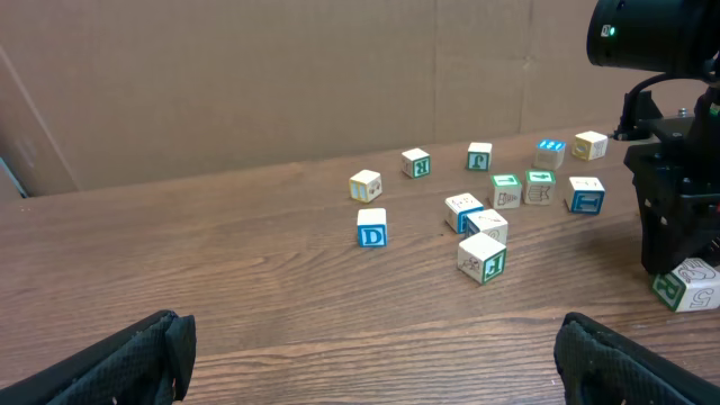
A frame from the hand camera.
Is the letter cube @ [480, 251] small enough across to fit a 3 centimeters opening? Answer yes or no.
No.
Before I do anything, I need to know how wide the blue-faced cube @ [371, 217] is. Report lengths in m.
0.029 meters.
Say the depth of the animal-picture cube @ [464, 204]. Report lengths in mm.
394 millimeters.
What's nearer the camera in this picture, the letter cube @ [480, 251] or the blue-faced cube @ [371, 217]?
The letter cube.
